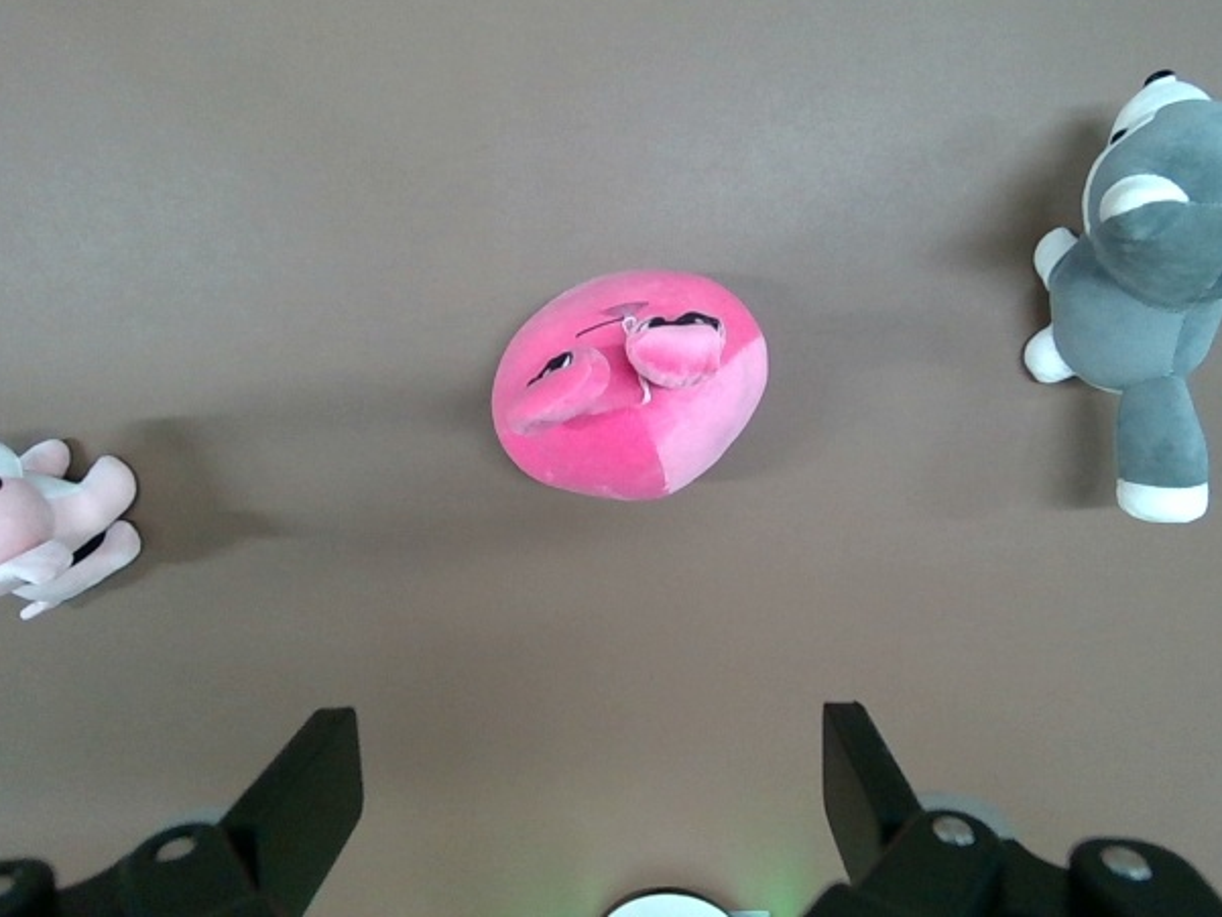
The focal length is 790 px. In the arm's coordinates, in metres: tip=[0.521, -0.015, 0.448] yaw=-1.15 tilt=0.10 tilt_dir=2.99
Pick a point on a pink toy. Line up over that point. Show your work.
Pink toy: pixel (631, 389)
Going straight down, the gripper lands at: (650, 429)
Error right in the picture ≈ -0.010 m
Error up in the picture ≈ 0.026 m
Picture right, in the arm's axes = (cos(yaw), sin(yaw)) = (cos(-1.15), sin(-1.15)) = (0.408, -0.913)
Picture up, in the arm's axes = (-sin(yaw), cos(yaw)) = (0.913, 0.408)
Move = error right × picture right + error up × picture up = -0.010 × (0.408, -0.913) + 0.026 × (0.913, 0.408) = (0.020, 0.020) m
New position = tip + move = (0.521, -0.015) + (0.020, 0.020) = (0.541, 0.005) m
Length of the move = √(0.020² + 0.020²) = 0.028 m
Lined up before moving (within 0.02 m)? 0.028 ≥ 0.02, so no
